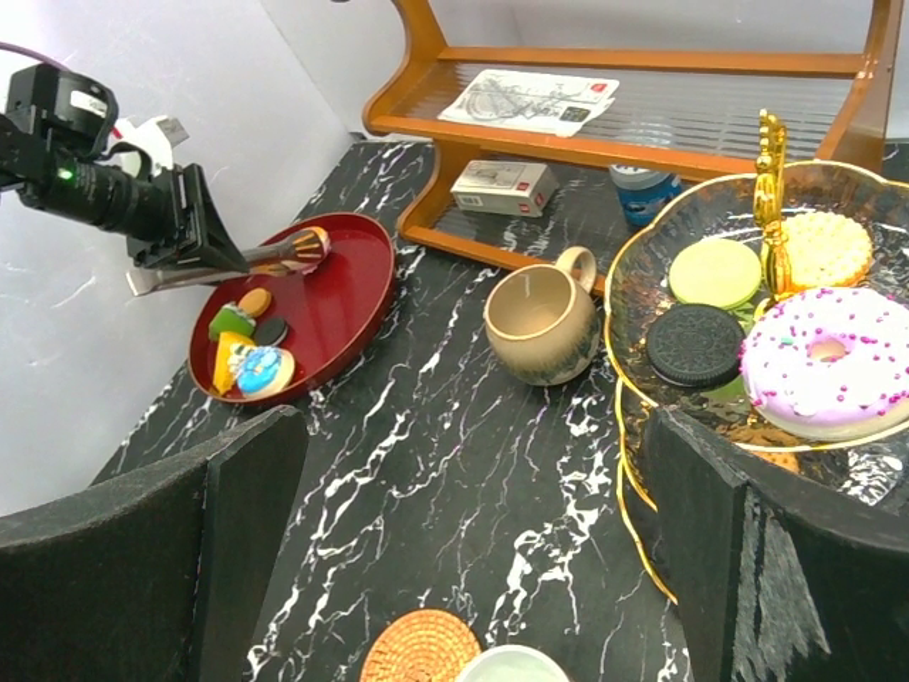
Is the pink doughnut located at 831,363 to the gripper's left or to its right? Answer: Right.
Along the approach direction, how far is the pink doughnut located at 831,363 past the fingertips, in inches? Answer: 2.4 in.
